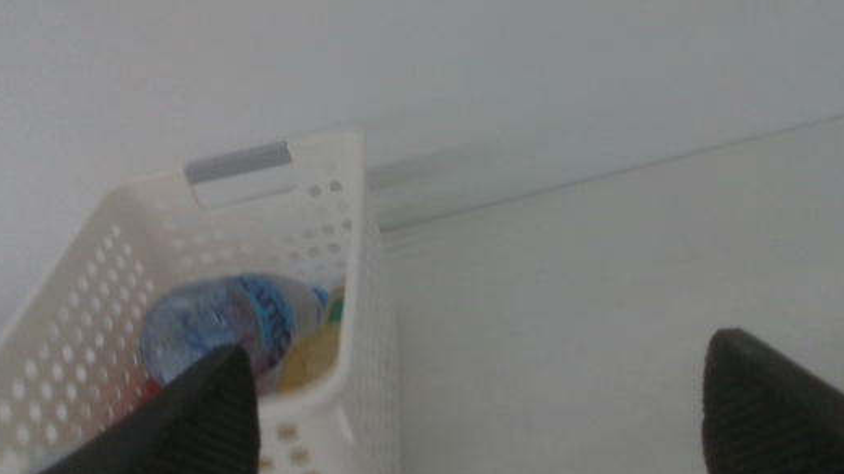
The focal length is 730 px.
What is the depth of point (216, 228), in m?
0.523
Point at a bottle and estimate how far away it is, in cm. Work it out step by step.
Position in the image: (257, 312)
Edge pixels: (140, 335), (320, 320)
Size in pixels = sqrt((320 - 140)^2 + (335 - 320)^2) = 181 px
True size ≈ 11.2 cm
Depth = focal length * true size / size in pixels = 730 * 11.2 / 181 = 45.2 cm
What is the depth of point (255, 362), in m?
0.435
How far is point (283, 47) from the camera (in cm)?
56.4
